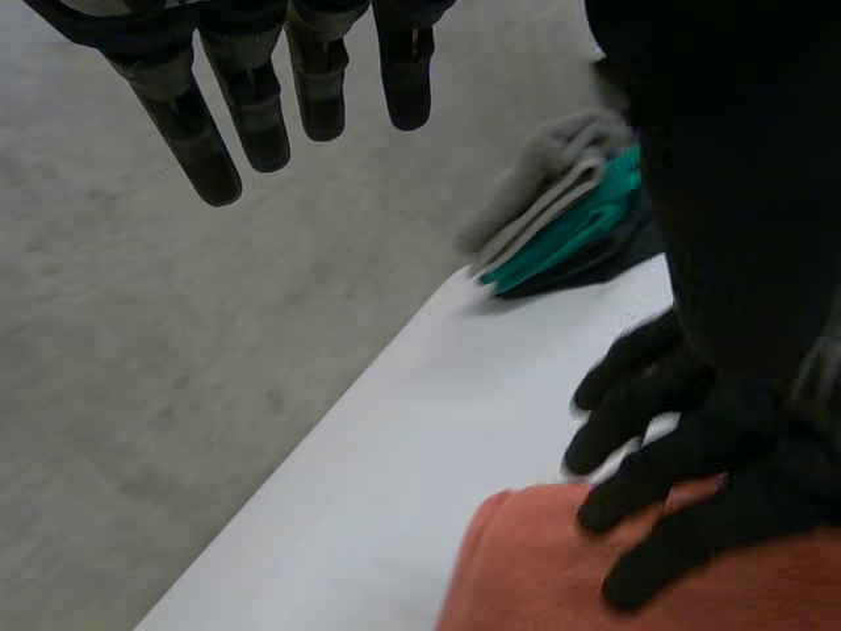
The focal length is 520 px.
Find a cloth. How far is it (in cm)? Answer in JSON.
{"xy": [561, 161], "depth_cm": 53.7}
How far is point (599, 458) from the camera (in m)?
0.19
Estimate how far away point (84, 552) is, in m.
0.54
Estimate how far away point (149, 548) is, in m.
0.58
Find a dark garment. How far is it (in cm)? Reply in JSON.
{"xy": [632, 242], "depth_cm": 55.8}
